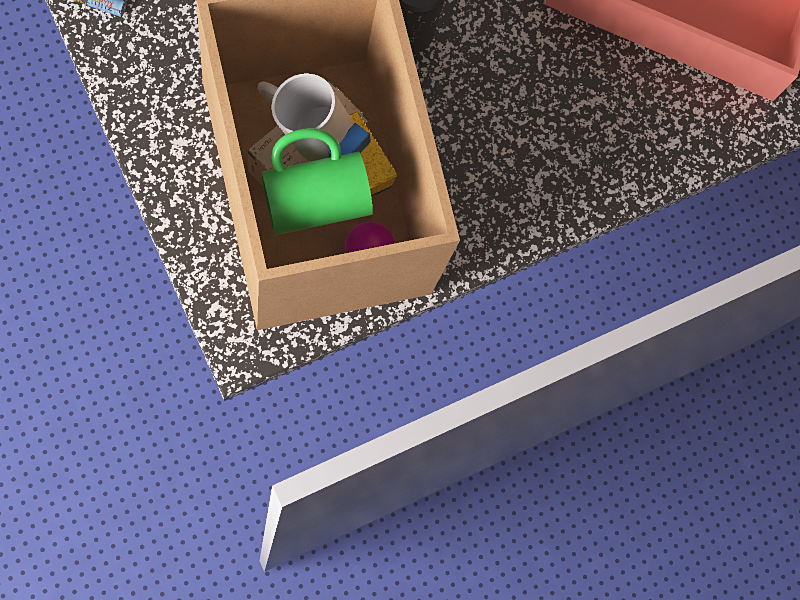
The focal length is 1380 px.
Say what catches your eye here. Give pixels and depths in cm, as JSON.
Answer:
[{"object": "mug", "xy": [307, 111], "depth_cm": 146.6}]

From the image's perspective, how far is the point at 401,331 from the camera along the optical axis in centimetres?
245.0

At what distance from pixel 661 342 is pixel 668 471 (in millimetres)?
1124

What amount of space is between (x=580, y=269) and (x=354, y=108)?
3.525 ft

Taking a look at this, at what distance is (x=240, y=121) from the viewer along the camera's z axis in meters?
1.58

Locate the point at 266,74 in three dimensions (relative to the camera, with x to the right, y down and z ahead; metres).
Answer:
(-0.154, -0.260, 1.586)

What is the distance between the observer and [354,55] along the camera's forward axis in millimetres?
1593

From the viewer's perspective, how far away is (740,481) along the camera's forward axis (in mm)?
2452

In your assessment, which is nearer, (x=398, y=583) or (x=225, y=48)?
(x=225, y=48)

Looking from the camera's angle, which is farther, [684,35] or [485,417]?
[684,35]

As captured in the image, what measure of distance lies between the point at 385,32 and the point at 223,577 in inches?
46.31

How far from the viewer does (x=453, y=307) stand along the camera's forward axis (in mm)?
2471

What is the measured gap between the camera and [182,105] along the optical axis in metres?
1.58

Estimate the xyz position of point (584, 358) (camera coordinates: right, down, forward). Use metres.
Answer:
(0.165, 0.052, 1.232)

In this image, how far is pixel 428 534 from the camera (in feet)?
7.78

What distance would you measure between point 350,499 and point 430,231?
0.31m

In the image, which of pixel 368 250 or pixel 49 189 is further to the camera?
pixel 49 189

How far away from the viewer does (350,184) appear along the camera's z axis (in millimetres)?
1367
